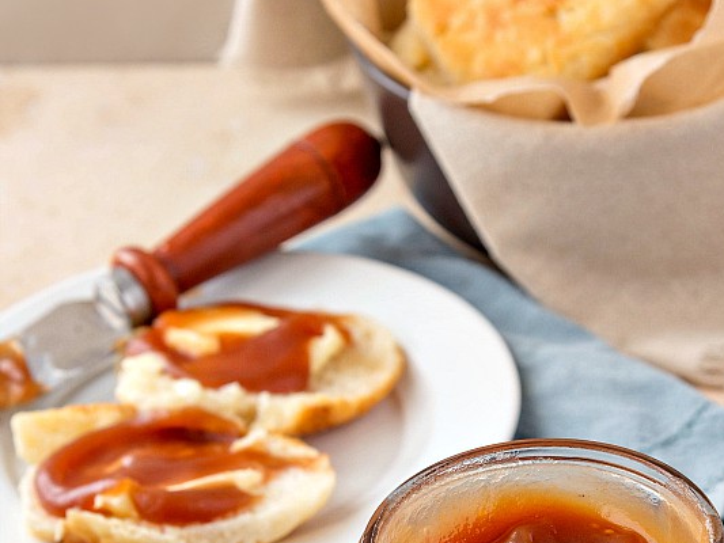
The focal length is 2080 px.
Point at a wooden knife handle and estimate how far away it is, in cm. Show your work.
Location: (261, 211)
Edge pixels: (141, 284), (378, 140)
Span in pixels = √((378 − 141)² + (284 − 140)²) = 277 px
True span ≈ 8.1 cm
Distance = focal length × true span / span in pixels = 2080 × 8.1 / 277 = 60.8 cm
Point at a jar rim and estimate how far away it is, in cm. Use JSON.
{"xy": [542, 454], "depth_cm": 39.8}
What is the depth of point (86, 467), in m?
0.51
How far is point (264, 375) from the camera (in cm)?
54.2
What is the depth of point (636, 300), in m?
0.58
